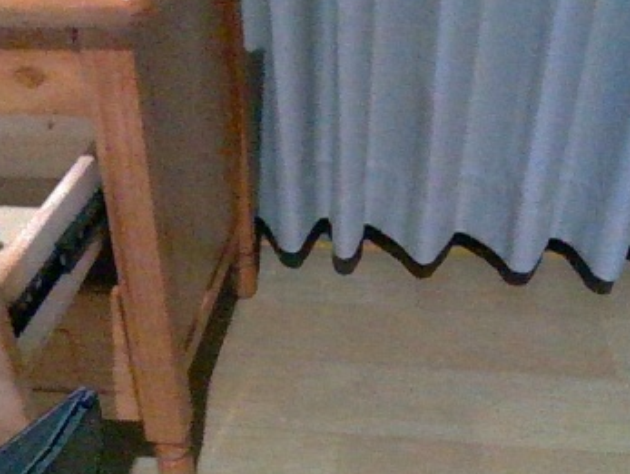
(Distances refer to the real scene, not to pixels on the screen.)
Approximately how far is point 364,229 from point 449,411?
1.045ft

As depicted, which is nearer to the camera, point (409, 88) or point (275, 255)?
point (409, 88)

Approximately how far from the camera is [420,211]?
3.390 feet

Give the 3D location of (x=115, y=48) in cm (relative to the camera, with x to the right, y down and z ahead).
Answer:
(-12.9, -12.2, 47.2)

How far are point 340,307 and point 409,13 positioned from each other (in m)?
0.412

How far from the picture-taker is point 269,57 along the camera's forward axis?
37.36 inches

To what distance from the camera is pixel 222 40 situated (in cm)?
79.0

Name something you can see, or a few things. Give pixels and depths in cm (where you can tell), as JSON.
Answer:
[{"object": "pale plank floor", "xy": [480, 356], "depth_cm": 93.8}, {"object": "reddish-brown wooden nightstand", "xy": [171, 82]}]

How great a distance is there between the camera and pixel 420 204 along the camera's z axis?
40.52 inches

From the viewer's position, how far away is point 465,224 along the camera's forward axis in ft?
3.478

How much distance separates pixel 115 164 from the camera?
517 mm

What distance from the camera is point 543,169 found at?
3.163 feet

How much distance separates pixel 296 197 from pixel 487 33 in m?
0.341

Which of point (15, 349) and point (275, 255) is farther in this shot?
point (275, 255)

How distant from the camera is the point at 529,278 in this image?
1094 millimetres

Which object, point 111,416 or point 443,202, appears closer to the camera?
point 111,416

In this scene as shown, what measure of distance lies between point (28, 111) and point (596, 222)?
78.8cm

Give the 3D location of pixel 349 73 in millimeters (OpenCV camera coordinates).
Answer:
(45, -209, 930)
